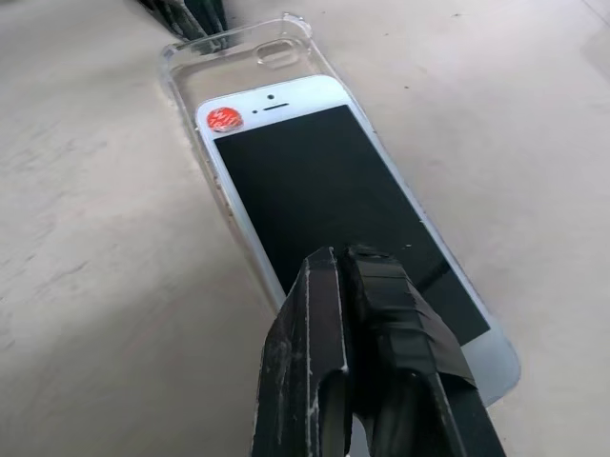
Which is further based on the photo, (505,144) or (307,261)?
(505,144)

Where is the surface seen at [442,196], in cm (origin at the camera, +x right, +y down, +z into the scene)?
(5.2, -1.1, 13.6)

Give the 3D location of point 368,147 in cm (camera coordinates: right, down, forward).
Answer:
(2.5, -3.0, 13.8)

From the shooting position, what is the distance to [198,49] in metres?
0.14

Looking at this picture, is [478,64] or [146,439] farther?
[478,64]

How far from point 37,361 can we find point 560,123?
0.20 m

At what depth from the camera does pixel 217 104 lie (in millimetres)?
135

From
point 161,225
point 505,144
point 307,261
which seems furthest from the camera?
point 505,144

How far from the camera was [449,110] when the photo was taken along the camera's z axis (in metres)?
0.15

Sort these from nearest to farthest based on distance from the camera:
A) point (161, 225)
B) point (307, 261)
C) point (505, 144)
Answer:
point (307, 261) < point (161, 225) < point (505, 144)

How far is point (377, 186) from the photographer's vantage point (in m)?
0.13

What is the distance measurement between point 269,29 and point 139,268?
0.11 meters

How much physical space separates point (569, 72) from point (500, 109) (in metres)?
0.04

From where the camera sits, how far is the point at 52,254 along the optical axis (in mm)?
108

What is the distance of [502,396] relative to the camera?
112 mm

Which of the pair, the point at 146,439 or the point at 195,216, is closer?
the point at 146,439

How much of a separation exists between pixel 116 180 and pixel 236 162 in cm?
3.9

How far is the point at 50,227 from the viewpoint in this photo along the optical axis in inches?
4.36

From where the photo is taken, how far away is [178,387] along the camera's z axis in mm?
100

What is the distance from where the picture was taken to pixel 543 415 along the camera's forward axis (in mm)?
112

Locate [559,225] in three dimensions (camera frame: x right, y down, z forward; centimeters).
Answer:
(9.7, -0.1, 13.9)

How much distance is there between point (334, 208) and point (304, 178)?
1.5 cm

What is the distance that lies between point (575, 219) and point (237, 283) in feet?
0.42
